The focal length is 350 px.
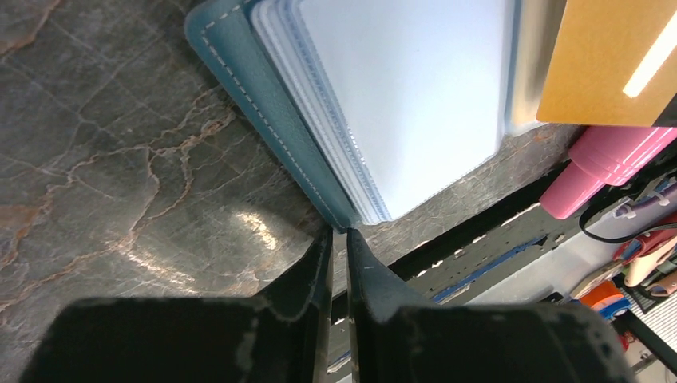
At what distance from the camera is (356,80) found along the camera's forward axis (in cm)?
8.9

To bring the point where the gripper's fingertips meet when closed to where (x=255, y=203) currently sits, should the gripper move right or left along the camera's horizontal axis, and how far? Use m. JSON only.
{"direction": "left", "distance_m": 0.029}

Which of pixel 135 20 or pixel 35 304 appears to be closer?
pixel 135 20

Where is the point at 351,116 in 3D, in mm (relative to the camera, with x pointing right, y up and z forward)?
(2, 21, 96)

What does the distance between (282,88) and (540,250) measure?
299 millimetres

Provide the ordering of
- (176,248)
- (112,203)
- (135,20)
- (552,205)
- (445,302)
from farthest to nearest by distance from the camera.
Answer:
1. (445,302)
2. (552,205)
3. (176,248)
4. (112,203)
5. (135,20)

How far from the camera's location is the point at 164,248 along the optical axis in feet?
0.377

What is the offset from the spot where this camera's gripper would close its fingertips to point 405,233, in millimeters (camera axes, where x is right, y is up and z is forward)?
(35, -3, 34)

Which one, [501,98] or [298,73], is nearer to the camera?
[298,73]

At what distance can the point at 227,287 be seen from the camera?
146 millimetres

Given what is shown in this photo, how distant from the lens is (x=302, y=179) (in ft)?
0.377

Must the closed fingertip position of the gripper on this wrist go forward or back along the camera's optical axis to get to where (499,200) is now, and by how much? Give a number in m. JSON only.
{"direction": "forward", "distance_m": 0.066}

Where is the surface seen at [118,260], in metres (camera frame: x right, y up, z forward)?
(-0.072, -0.022, 0.110)

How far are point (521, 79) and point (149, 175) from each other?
0.394 feet

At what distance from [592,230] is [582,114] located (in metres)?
0.299

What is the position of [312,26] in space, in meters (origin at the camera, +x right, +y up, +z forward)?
(-0.007, 0.036, 0.075)

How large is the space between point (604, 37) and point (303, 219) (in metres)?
0.112

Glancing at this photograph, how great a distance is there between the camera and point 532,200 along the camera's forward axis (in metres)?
0.230

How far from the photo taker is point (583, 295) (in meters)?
0.593

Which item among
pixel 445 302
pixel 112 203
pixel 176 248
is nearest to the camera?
pixel 112 203

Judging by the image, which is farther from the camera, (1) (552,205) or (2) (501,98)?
(1) (552,205)

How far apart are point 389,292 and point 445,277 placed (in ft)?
0.622

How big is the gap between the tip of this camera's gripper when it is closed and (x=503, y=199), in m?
0.122

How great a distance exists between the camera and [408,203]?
13.9cm

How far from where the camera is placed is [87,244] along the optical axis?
100 mm

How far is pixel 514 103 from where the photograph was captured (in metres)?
0.123

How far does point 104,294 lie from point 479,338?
12.9 cm
